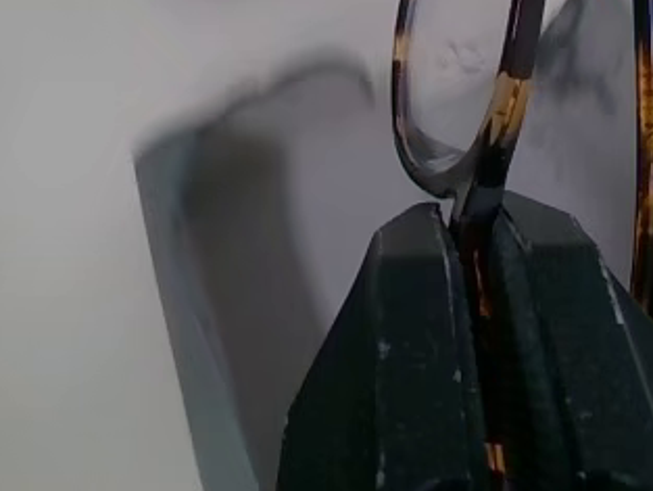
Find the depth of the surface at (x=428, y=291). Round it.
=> 3 in.
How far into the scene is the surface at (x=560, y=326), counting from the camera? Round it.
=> 3 in.
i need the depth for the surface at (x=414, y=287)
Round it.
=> 3 in from the camera.
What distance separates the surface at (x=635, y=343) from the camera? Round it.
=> About 3 in from the camera.
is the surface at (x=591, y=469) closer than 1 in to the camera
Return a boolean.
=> False
